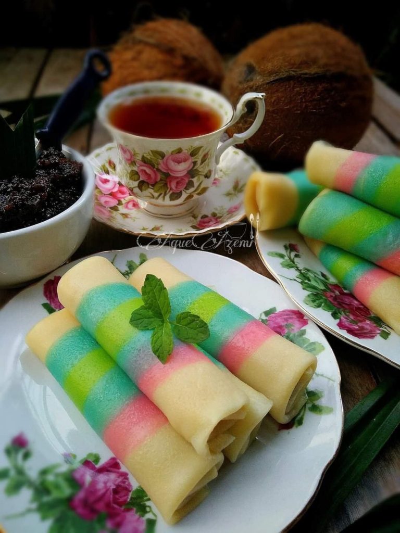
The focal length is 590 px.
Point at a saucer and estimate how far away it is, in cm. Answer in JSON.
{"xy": [190, 224], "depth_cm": 44.8}
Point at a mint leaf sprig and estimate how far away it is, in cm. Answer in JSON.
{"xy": [162, 319], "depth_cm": 32.6}
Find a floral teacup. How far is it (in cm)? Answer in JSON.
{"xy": [174, 156], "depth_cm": 41.6}
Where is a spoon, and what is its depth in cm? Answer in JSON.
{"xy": [73, 101], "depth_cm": 48.4}
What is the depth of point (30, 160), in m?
0.384
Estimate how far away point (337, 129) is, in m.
0.398
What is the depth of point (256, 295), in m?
0.383
